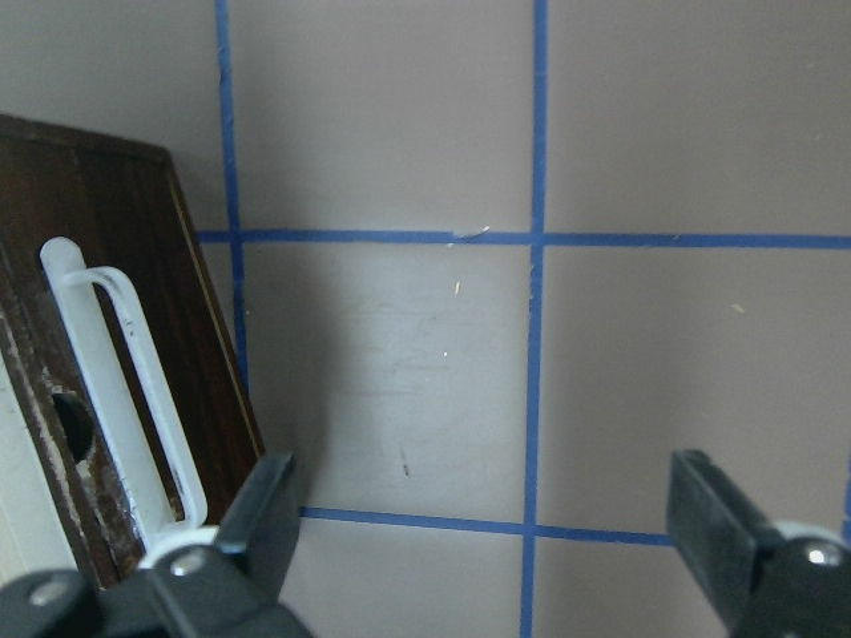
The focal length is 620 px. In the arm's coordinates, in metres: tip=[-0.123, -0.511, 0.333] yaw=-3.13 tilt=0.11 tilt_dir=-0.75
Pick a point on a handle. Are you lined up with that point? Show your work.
Handle: at (72, 279)
Spot straight below the gripper: (494, 311)
Gap right in the picture: about -0.229 m
Gap up in the picture: about 0.039 m
Picture right, in the arm's axes = (cos(yaw), sin(yaw)) = (cos(-3.13), sin(-3.13)) = (-1.000, -0.012)
Picture up, in the arm's axes = (-sin(yaw), cos(yaw)) = (0.012, -1.000)
Move = gap right * picture right + gap up * picture up = -0.229 * (-1.000, -0.012) + 0.039 * (0.012, -1.000) = (0.229, -0.036) m
Target = tip + move = (-0.123, -0.511) + (0.229, -0.036) = (0.106, -0.547) m
Length of the move = sqrt(0.229^2 + (-0.036)^2) = 0.232 m
Lined up (within 0.02 m)? 0.232 >= 0.02, so no
